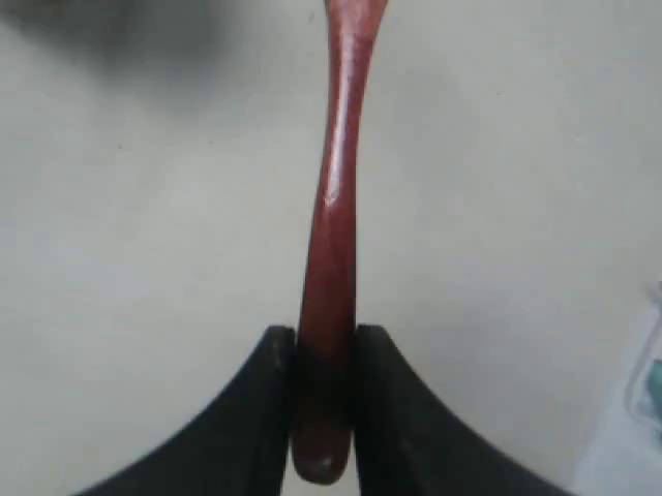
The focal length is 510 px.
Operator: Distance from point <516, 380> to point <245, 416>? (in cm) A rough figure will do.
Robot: approx 39 cm
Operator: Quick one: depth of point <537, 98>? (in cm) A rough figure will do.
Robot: That's 34 cm.
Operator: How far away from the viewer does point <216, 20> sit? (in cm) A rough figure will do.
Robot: About 22 cm.
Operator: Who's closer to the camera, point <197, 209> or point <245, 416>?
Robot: Pretty sure it's point <245, 416>.
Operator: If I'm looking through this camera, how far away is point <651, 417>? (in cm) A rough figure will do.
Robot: Its depth is about 57 cm.
